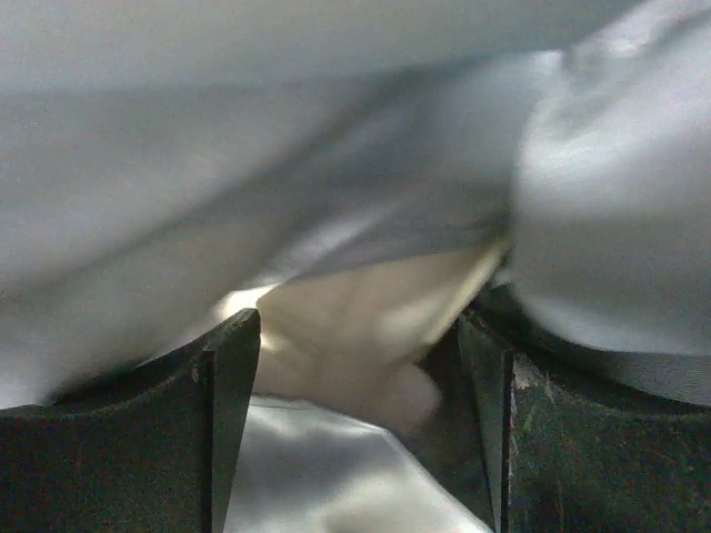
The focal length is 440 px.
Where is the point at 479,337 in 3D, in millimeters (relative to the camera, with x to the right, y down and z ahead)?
(33, 18, 124)

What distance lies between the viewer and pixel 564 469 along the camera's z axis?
0.073 meters

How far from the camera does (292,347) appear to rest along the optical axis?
144mm

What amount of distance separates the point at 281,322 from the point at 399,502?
0.253 ft

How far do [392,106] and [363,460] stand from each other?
0.392 ft

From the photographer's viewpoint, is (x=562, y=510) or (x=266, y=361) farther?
(x=266, y=361)

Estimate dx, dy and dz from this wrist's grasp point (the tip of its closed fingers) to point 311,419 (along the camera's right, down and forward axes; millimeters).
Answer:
(-17, 36, 4)

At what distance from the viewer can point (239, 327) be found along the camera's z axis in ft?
0.414

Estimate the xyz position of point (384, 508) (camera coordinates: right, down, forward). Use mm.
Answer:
(8, 84, 154)

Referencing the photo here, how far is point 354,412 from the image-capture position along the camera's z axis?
0.150 metres

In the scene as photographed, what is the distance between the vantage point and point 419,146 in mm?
99

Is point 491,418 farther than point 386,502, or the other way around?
point 386,502

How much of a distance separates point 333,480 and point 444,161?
118 mm

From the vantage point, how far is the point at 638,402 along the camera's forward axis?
7.0cm

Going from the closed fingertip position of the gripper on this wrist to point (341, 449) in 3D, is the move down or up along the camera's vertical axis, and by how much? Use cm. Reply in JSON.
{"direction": "down", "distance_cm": 4.7}

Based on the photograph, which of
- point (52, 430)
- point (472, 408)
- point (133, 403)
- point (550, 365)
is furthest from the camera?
point (472, 408)

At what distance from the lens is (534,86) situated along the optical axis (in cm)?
9.4

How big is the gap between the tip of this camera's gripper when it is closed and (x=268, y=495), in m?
0.071

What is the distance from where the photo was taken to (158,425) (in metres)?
0.076

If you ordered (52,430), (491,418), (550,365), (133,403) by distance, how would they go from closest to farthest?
(52,430)
(133,403)
(550,365)
(491,418)

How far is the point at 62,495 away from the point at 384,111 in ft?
0.285

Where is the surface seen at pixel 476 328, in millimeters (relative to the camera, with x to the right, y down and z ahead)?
(33, 16, 126)

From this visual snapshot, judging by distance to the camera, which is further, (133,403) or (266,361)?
(266,361)

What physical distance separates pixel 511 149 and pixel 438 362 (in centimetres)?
7.4

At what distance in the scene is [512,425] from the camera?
0.098 m

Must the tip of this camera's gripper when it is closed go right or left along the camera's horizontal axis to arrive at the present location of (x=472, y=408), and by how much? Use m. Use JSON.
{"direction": "right", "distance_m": 0.035}
